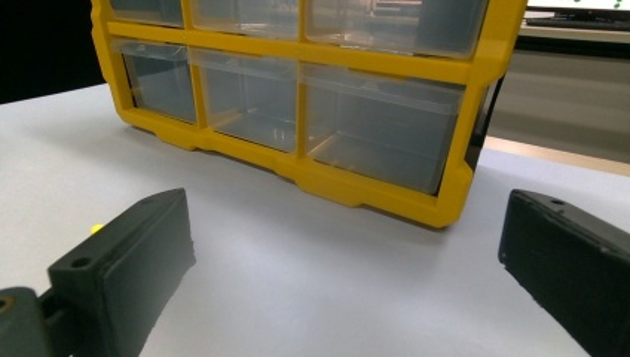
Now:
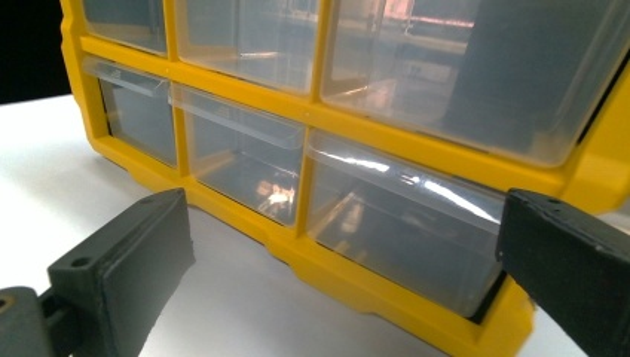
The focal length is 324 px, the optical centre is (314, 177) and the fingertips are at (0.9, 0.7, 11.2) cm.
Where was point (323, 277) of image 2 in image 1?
[322, 184]
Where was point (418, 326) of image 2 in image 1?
[395, 204]
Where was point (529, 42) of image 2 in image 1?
out of view
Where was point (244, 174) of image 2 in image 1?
[252, 124]
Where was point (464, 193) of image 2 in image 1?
[416, 89]
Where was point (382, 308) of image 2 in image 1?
[369, 197]
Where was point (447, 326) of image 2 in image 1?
[415, 198]
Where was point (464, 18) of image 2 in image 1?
out of view
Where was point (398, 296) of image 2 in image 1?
[380, 187]
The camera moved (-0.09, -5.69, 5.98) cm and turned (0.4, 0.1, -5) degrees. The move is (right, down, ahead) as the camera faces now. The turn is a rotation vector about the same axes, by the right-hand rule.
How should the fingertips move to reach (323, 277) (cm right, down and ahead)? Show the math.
In image 1: (322, 184)
Lens distortion: small
Without the rotation = (322, 184) rotated by (-0.4, -0.1, 5) degrees = (321, 187)
Shift in y = 187 - 277 = -90 px
Pixels from centre = 187 - 177 = 10 px
Depth = (focal length * move down - pixels from centre * move ahead) / shift = (324 * (-5.69) - 10 * 5.98) / (-90) = (-1843.56 - 59.8) / (-90) = -1903.36 / (-90) = 21.1 cm
Right of the camera = (x - centre x) * depth / focal length = (323 - 314) * 21.1 / 324 = 0.6 cm
Down from the camera = (y - centre y) * depth / focal length = (277 - 177) * 21.1 / 324 = 6.5 cm
Offset = (right, down, depth) - fingertips = (0.6, 6.5, 21.1) - (0.9, 0.7, 11.2) = (-0.3, 5.8, 9.9) cm
Is that point where the fingertips would close? no
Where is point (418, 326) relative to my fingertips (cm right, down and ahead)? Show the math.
In image 1: (395, 204)
Lens distortion: small
Without the rotation = (395, 204) rotated by (-0.4, -0.1, 5) degrees = (392, 213)
Shift in y = 213 - 326 = -113 px
Pixels from centre = 213 - 177 = 36 px
Depth = (focal length * move down - pixels from centre * move ahead) / shift = (324 * (-5.69) - 36 * 5.98) / (-113) = (-1843.56 - 215.28) / (-113) = -2058.84 / (-113) = 18.2 cm
Right of the camera = (x - centre x) * depth / focal length = (418 - 314) * 18.2 / 324 = 5.8 cm
Down from the camera = (y - centre y) * depth / focal length = (326 - 177) * 18.2 / 324 = 8.4 cm
Offset = (right, down, depth) - fingertips = (5.8, 8.4, 18.2) - (0.9, 0.7, 11.2) = (4.9, 7.7, 7.0) cm
Is that point where the fingertips would close? no
